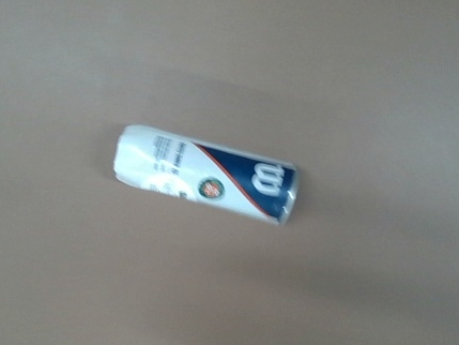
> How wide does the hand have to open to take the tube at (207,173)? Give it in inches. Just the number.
2.7
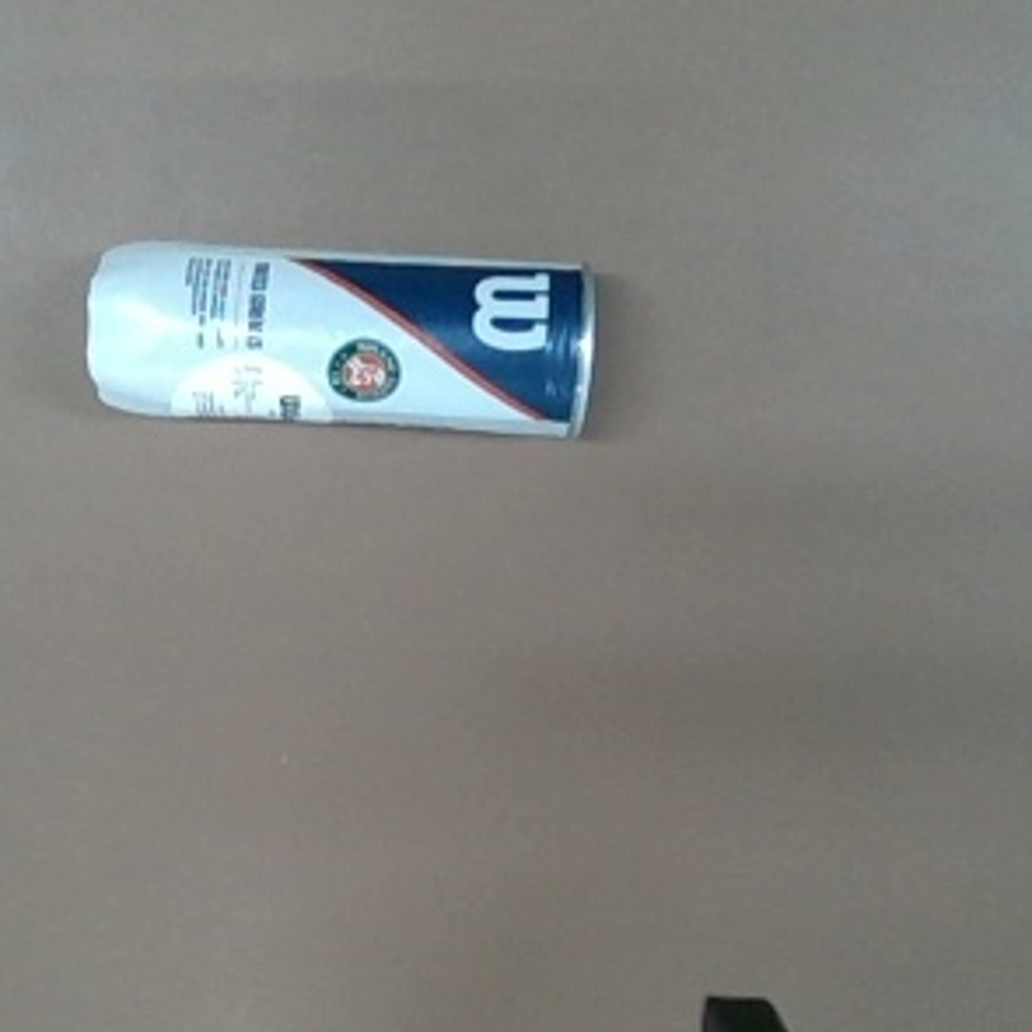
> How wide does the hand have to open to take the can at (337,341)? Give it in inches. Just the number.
2.7
